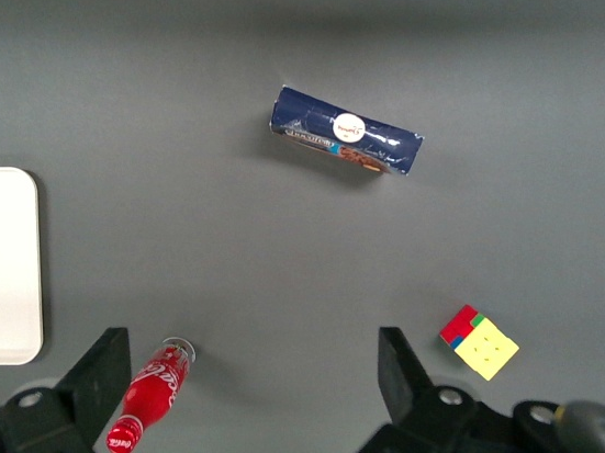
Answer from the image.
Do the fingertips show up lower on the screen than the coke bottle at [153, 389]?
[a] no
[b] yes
[a]
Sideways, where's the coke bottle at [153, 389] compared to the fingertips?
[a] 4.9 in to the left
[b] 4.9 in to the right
[a]
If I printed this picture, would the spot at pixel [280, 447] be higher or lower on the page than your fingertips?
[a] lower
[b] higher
[a]
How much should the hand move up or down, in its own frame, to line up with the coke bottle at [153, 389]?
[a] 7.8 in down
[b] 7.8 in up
[a]
